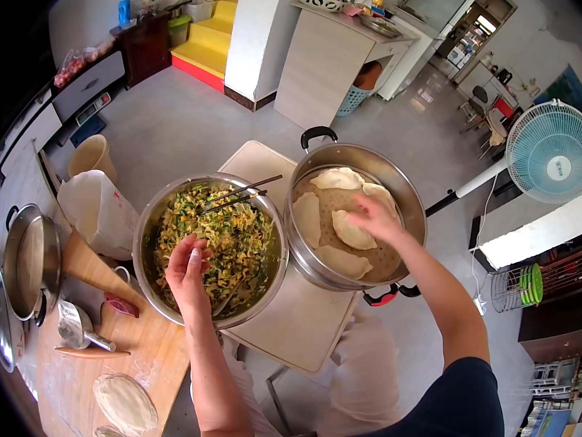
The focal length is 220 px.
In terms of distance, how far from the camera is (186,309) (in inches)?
11.67

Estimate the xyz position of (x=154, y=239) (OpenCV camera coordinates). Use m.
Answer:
(-0.314, 0.044, 0.444)

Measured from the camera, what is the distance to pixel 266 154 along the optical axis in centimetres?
66.1

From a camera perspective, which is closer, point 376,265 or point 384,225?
point 384,225

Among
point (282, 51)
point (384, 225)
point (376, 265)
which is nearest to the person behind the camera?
point (384, 225)

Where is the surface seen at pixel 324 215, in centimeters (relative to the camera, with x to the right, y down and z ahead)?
(8.0, -0.7, 52.7)

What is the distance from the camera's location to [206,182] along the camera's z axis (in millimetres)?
497

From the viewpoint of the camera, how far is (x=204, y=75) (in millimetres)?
1284

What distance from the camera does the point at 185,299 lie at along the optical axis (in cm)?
29.9

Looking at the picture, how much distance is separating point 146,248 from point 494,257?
200.0 centimetres

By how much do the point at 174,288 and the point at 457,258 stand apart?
1.65 m

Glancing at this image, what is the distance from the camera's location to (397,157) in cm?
151.6

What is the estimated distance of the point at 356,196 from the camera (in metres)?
0.48

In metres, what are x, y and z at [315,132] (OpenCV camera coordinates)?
(0.052, -0.197, 0.484)

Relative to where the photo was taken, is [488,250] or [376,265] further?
[488,250]

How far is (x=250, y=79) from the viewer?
1120 mm

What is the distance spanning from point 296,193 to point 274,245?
14.3 centimetres

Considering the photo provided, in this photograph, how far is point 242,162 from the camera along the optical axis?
63.3 centimetres

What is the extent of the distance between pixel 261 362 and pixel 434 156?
1.99 metres

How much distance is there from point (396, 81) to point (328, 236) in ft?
5.88

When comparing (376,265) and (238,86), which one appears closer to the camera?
(376,265)

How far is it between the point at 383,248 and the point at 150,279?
536 mm

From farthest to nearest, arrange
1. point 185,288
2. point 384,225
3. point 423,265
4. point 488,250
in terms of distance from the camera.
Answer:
1. point 488,250
2. point 384,225
3. point 423,265
4. point 185,288
